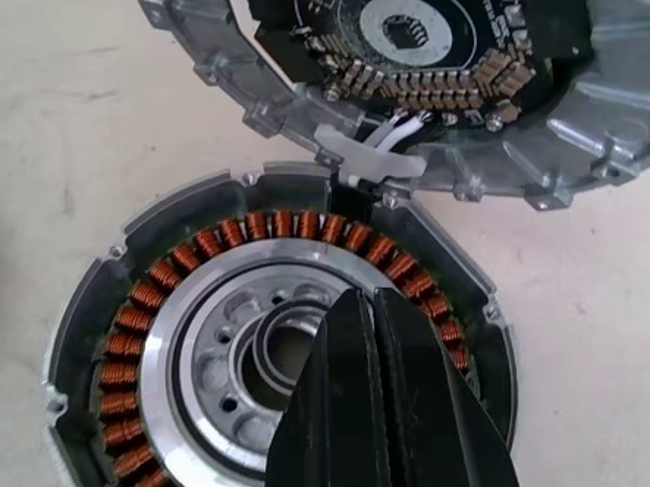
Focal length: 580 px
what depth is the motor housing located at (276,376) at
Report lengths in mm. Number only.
114
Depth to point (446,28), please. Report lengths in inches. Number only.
3.4
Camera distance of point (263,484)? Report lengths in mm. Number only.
104
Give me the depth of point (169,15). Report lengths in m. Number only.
0.096
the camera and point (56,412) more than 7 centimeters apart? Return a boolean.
True
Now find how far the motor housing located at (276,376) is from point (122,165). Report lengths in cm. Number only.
8.7
